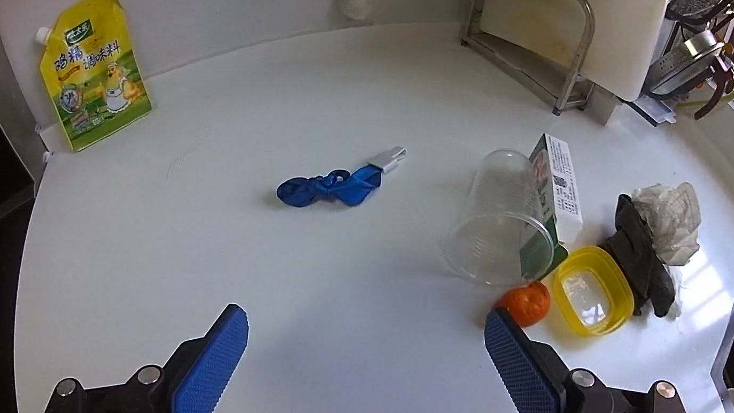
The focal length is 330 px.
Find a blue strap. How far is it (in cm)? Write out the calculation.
Position in the image: (350, 189)
Edge pixels: (278, 198), (380, 182)
Apparent size = sqrt((380 - 278)**2 + (198 - 182)**2) = 103 px
Physical size ~ 8.2 cm
Distance from the camera = focal length * physical size / apparent size = 330 * 8.2 / 103 = 26.3 cm
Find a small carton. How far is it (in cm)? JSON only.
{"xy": [552, 160], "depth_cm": 23.1}
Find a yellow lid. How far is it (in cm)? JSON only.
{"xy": [590, 290], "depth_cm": 21.7}
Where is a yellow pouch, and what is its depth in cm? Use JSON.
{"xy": [98, 112], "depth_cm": 28.0}
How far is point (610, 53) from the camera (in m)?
0.269
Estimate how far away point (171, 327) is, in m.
0.184
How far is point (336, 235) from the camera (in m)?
0.238
